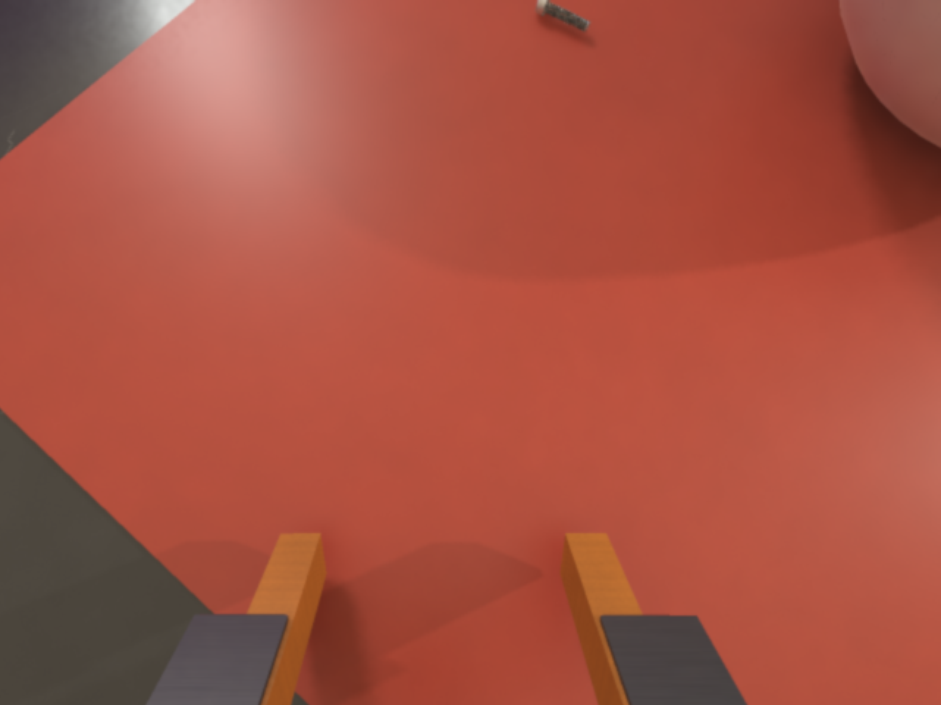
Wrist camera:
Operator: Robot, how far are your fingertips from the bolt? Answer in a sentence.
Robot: It's 20.6 centimetres.
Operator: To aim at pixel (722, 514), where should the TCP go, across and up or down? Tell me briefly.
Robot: 8.7 centimetres right and 0.2 centimetres up, roughly.
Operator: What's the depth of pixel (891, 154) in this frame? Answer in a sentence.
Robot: Its depth is about 18.3 centimetres.
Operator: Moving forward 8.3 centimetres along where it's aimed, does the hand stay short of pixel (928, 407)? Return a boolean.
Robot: False
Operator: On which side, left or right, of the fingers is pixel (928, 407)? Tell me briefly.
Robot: Right, as far as I can tell.
